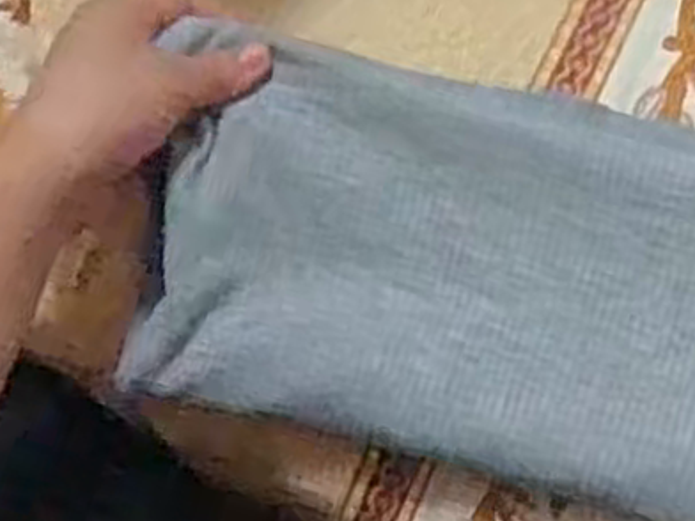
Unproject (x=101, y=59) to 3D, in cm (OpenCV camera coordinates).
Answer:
(-8.9, -7.4, 48.1)

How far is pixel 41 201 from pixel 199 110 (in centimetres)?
9.8

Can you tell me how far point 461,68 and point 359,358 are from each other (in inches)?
5.41

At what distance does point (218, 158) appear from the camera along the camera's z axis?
52.0 centimetres

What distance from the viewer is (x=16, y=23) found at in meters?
0.589

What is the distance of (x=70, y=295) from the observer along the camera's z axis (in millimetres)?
570

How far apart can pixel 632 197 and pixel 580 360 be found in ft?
0.222

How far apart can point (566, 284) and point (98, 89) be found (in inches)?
7.55

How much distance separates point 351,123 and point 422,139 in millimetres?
30

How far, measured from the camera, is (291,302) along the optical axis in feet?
1.697

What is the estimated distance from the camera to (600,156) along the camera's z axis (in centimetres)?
51.3

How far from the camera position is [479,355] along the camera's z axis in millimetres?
509

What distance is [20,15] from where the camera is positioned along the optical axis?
0.590m

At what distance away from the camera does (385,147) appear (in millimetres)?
524

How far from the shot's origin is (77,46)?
0.486 m

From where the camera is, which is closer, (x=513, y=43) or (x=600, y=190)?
(x=600, y=190)

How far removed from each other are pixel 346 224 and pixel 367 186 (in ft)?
0.057

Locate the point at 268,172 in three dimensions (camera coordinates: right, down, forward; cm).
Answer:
(-3.1, -3.5, 52.2)

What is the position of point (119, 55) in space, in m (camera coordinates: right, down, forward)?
(-0.084, -0.076, 0.485)
